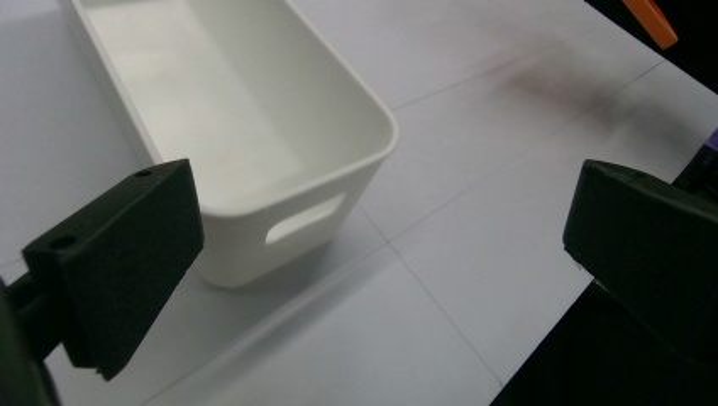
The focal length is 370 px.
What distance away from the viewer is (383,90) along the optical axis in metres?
0.320

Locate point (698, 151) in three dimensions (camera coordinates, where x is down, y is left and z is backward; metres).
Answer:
(-0.059, -0.392, -0.418)

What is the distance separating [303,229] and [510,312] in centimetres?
15.2

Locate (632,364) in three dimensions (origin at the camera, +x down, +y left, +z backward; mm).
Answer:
(112, -190, -250)

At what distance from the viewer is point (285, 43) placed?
0.206 m

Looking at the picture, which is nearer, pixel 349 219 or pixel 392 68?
pixel 349 219

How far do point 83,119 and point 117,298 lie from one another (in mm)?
220

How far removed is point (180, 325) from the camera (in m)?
0.180

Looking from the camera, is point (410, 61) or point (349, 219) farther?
point (410, 61)

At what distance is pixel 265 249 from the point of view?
0.163 m

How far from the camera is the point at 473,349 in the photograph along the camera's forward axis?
0.216 meters

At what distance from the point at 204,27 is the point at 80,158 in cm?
14.6

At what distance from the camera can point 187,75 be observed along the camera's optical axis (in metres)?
0.265

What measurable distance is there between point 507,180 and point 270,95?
0.655 ft

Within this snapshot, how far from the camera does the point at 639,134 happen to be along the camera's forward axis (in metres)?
0.401

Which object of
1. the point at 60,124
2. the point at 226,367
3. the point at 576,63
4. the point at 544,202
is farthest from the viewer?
the point at 576,63

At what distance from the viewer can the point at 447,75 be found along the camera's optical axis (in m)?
0.359

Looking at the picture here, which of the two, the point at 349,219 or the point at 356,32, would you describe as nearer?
the point at 349,219

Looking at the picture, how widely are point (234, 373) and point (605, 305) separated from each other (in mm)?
275

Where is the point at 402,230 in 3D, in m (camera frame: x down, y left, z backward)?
(0.019, -0.030, -0.247)

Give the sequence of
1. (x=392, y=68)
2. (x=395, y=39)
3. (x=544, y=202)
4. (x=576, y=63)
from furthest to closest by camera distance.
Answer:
(x=576, y=63)
(x=395, y=39)
(x=392, y=68)
(x=544, y=202)

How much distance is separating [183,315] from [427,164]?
0.196 m

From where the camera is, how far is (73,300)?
5.3cm
